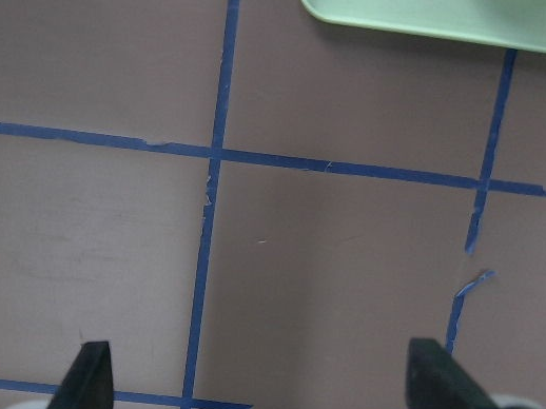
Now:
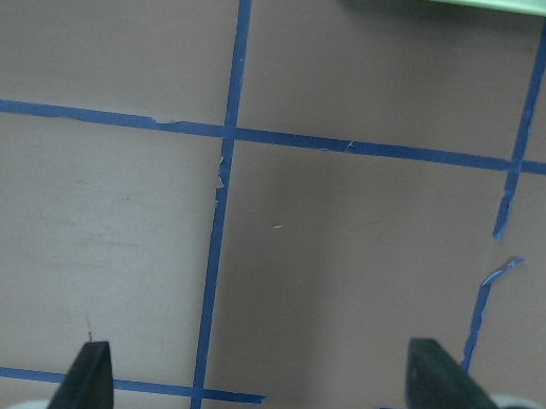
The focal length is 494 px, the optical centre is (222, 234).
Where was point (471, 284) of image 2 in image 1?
[446, 295]
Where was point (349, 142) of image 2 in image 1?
[328, 163]
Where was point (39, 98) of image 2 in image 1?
[36, 121]
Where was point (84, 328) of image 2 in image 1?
[77, 340]
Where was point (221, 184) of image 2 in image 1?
[209, 202]
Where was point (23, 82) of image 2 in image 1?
[21, 106]
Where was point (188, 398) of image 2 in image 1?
[177, 408]
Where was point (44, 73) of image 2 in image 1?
[41, 97]
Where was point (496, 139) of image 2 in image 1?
[466, 160]
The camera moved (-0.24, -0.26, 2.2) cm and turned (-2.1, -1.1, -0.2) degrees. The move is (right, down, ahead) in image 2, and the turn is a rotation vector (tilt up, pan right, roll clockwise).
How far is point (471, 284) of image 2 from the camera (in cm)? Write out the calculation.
Same point in image 1: (446, 295)
Lens distortion: small
With the camera's turn undone = (446, 295) rotated by (2.1, 1.1, 0.2) degrees = (456, 278)
Parallax in x = 456 - 471 = -15 px
Pixels from centre = 456 - 222 = 234 px
Depth = (focal length · move right - pixels from centre · move ahead) / parallax = (494 · (-0.24) - 234 · 2.2) / (-15) = (-118.56 - 514.8) / (-15) = -633.36 / (-15) = 42.2 cm
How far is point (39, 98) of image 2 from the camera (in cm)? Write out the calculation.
Same point in image 1: (36, 121)
Lens distortion: small
With the camera's turn undone = (36, 121) rotated by (2.1, 1.1, 0.2) degrees = (46, 102)
Parallax in x = 46 - 39 = 7 px, too small to triangulate
Depth ≈ 39.2 cm
